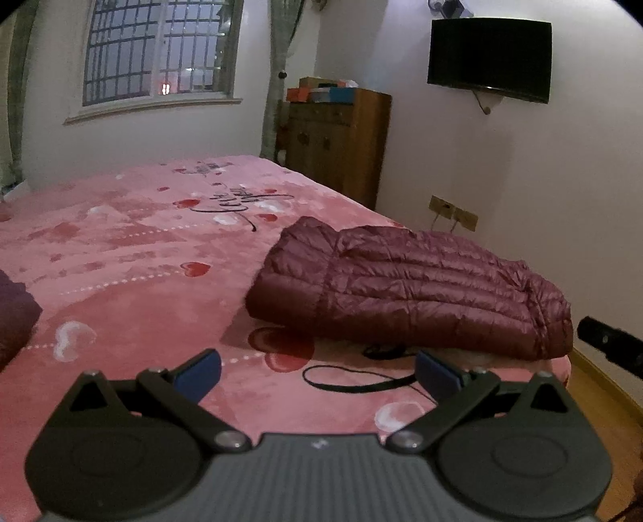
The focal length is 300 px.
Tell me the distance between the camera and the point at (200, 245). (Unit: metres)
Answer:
0.547
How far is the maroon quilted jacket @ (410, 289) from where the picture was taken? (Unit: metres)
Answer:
0.368
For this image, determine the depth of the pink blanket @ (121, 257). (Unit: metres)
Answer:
0.484
